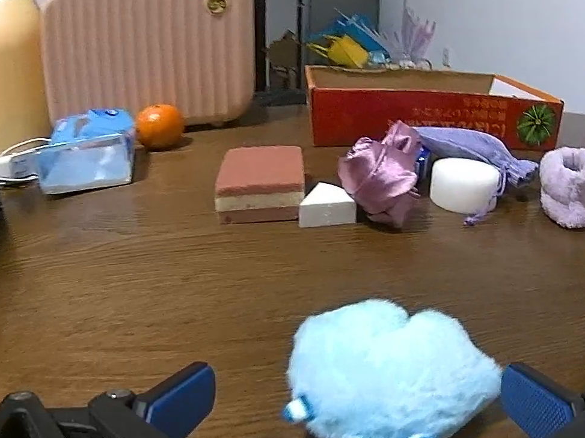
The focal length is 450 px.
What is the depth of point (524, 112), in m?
0.524
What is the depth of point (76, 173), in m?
0.385
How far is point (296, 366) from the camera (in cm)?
17.5
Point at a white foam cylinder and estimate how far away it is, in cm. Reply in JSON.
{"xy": [463, 186], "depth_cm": 36.4}
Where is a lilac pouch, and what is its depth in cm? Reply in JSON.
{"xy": [447, 143], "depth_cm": 41.1}
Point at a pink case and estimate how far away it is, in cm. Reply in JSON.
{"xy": [133, 37], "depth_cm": 48.7}
